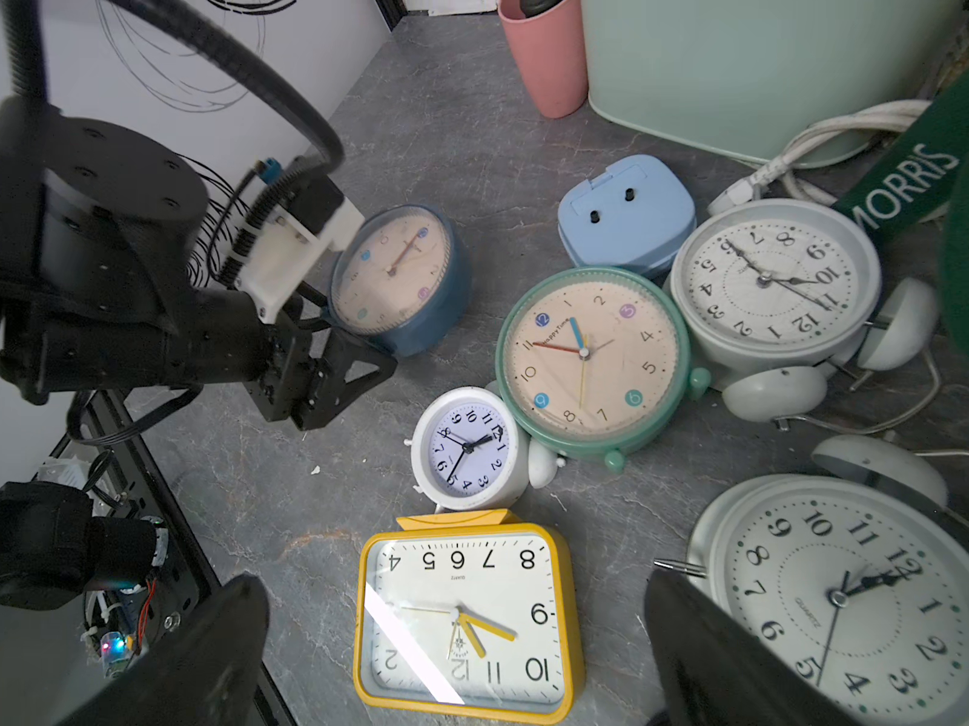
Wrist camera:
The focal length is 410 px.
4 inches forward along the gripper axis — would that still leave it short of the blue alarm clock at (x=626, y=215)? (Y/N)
Y

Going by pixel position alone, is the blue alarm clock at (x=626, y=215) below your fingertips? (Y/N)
N

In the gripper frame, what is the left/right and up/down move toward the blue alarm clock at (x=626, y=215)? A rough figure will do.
Right by 13 centimeters; up by 4 centimeters

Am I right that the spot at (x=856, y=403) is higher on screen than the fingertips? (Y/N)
Y

